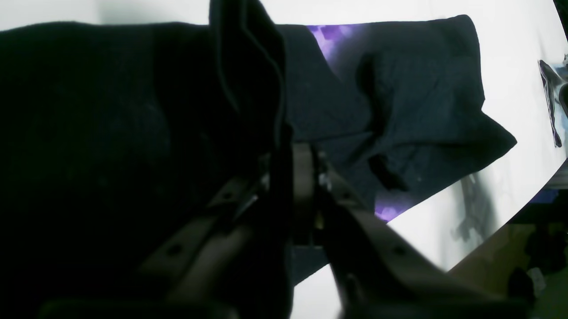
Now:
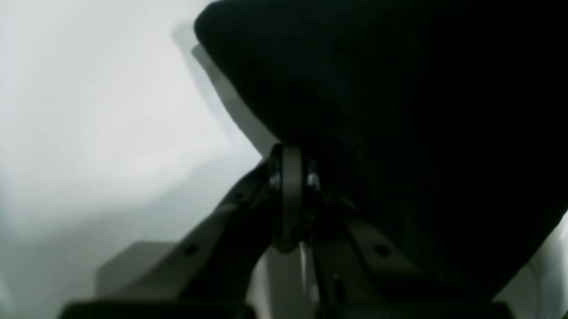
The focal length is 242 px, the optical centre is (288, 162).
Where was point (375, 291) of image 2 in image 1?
on the gripper
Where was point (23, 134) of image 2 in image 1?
out of view
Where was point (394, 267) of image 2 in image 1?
on the gripper
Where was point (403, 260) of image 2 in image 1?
on the gripper
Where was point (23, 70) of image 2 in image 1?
out of view
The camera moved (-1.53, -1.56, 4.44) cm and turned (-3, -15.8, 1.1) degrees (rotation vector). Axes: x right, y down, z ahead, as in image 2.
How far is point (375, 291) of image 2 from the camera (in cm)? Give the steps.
Same point in image 1: it moves with the camera, so can't triangulate
Estimated depth ≈ 5.2 cm
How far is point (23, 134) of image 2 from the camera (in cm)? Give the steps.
Same point in image 1: out of view, so can't triangulate
Estimated depth ≈ 9.5 cm
